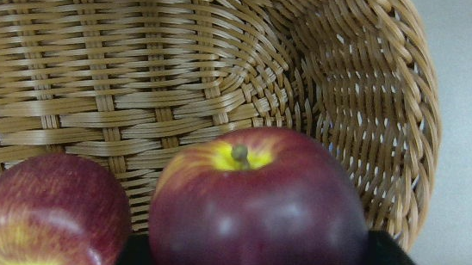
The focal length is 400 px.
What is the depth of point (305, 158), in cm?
14.1
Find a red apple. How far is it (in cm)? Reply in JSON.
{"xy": [260, 228], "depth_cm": 12.3}
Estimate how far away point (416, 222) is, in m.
0.185
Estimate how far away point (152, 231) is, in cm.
14.0
